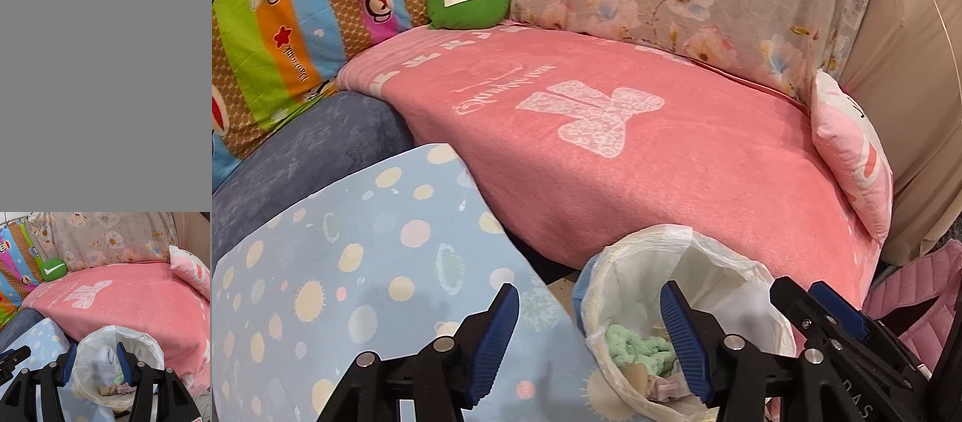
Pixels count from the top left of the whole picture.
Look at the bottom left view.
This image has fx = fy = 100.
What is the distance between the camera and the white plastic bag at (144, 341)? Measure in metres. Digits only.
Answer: 0.265
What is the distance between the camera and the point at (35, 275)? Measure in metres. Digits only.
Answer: 0.960
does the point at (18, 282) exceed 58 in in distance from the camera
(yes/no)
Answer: no
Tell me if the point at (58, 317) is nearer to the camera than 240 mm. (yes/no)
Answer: no
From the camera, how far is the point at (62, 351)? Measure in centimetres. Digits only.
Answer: 32.6
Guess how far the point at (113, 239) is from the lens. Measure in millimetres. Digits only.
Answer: 651
